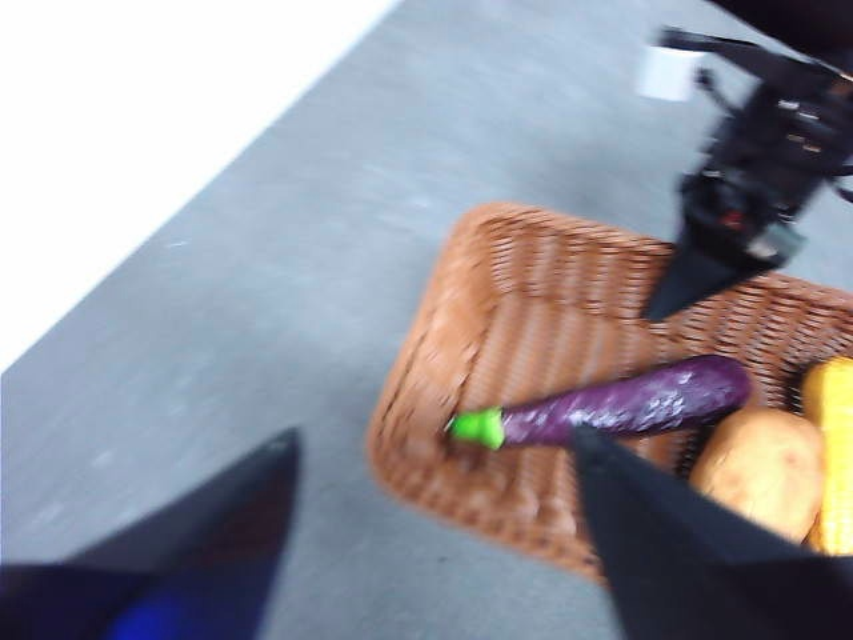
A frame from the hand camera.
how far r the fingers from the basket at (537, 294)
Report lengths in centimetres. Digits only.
37
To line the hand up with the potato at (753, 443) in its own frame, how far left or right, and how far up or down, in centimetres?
right by 18 and down by 12
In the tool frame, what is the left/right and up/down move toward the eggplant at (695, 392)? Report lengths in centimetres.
right by 17 and down by 11
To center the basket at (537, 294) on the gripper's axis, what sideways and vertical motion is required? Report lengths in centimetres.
right by 8 and down by 8
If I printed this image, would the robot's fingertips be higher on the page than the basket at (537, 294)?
no
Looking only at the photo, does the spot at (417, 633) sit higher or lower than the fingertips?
lower
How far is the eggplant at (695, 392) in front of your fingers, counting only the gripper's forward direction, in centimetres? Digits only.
23
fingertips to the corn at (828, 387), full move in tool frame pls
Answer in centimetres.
right by 24, down by 9 and forward by 21
